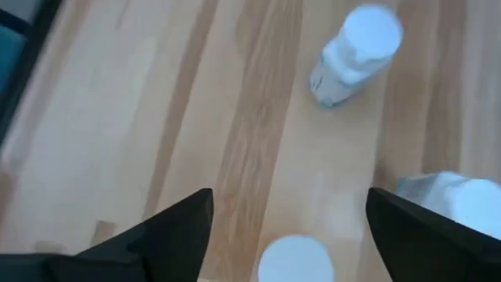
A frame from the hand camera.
[request] Suppose the lens faces north horizontally: is the white bottle seen at x=359, y=51 more to the east or west of the image centre?
[reply] east
[request] If the gripper moved sideways into the white bottle seen at x=359, y=51, which side of the gripper, right or left, would lead into the contact, as the camera sees it?
[reply] right
